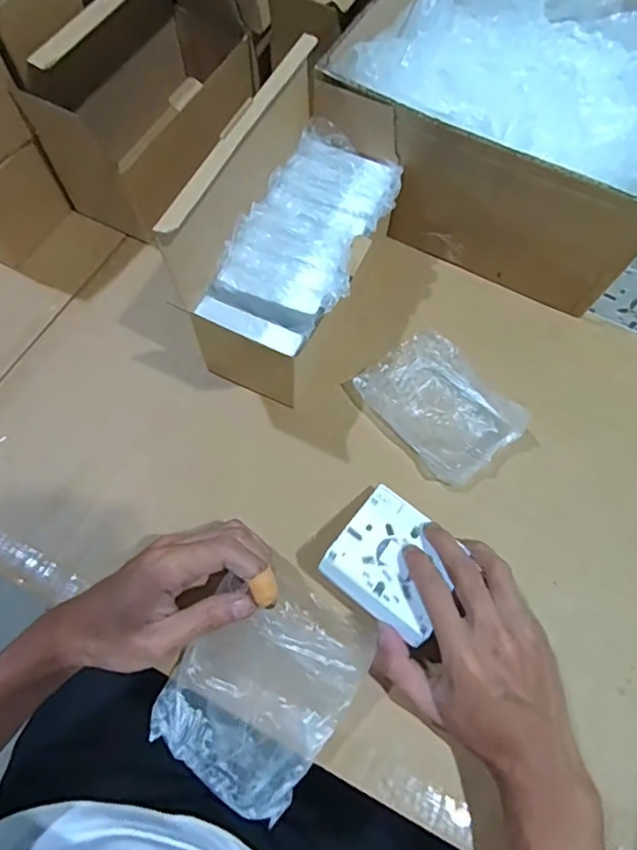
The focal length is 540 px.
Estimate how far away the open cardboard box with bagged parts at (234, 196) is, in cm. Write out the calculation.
Edge pixels: (392, 112), (205, 364)
Real span ≈ 25.9 cm
Span in pixels = √((392 − 205)² + (364 − 112)²) = 314 px
Depth = focal length × real span / span in pixels = 540 × 25.9 / 314 = 44.5 cm
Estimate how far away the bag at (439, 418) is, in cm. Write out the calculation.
Edge pixels: (384, 356), (489, 466)
Real span ≈ 13.4 cm
Span in pixels = √((489 − 384)² + (466 − 356)²) = 152 px
Depth = focal length × real span / span in pixels = 540 × 13.4 / 152 = 47.6 cm
